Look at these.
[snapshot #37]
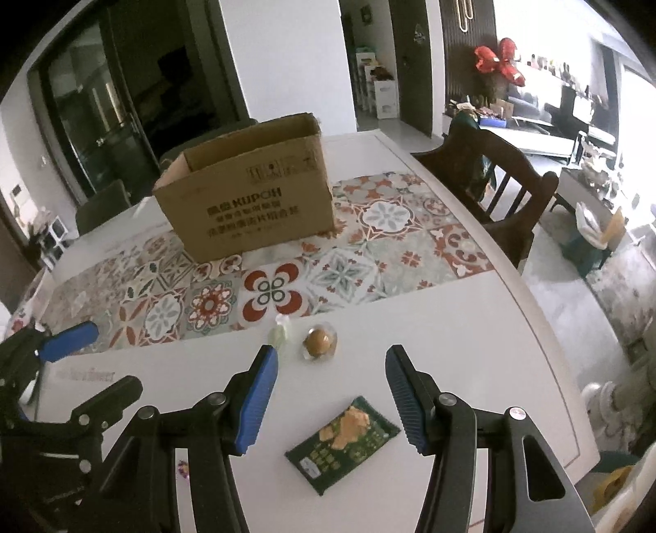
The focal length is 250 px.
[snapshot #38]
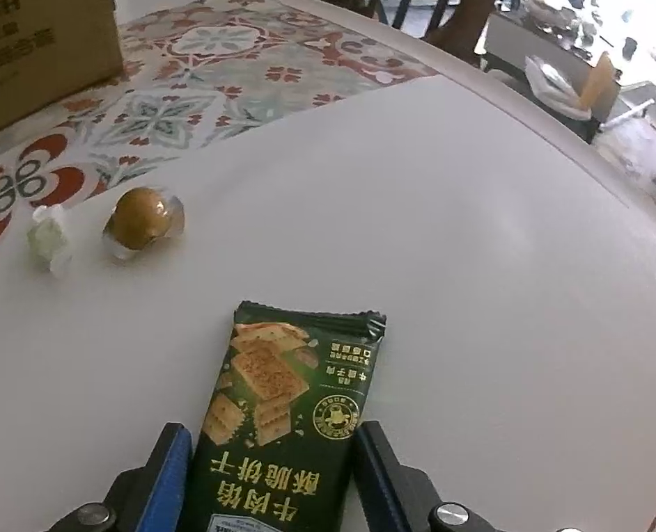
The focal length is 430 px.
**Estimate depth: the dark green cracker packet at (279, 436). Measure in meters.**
About 0.11 metres.

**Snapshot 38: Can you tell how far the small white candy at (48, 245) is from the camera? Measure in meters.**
I'd say 0.15 metres.

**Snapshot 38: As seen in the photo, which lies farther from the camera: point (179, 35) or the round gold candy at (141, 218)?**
Probably point (179, 35).

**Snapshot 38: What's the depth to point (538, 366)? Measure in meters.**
It's about 0.14 metres away.

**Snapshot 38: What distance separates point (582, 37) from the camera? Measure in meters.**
The camera is 1.62 metres from point (582, 37).

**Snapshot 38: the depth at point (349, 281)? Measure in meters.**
I'd estimate 0.16 metres.

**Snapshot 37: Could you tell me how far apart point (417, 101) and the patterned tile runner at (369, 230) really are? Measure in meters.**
I get 3.01 metres.

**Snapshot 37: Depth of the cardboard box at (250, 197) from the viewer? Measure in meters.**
About 0.30 metres from the camera.

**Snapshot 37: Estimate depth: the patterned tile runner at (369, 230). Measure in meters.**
Approximately 0.36 metres.

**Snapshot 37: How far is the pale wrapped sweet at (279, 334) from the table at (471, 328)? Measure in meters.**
Close to 0.21 metres.

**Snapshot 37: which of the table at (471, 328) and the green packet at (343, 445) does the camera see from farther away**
Looks like the table.

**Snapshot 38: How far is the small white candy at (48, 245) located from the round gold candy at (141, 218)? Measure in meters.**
My estimate is 0.04 metres.

